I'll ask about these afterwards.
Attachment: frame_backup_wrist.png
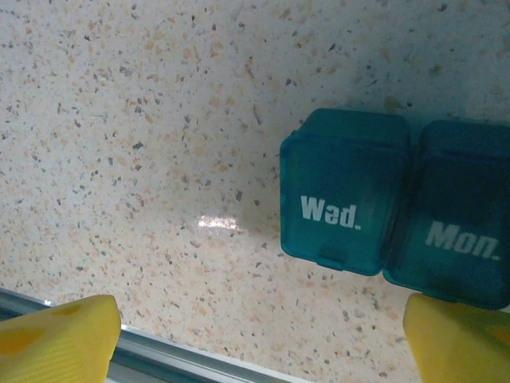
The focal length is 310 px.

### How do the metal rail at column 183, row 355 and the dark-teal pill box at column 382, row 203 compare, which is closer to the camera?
the dark-teal pill box

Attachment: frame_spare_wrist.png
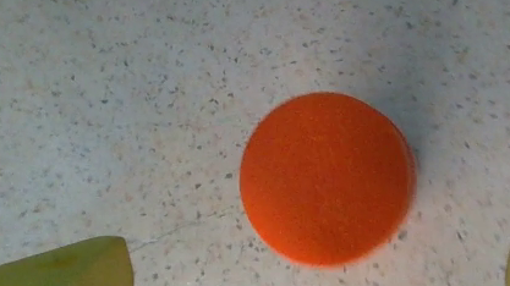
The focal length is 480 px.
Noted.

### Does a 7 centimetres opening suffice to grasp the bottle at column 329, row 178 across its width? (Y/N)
Y

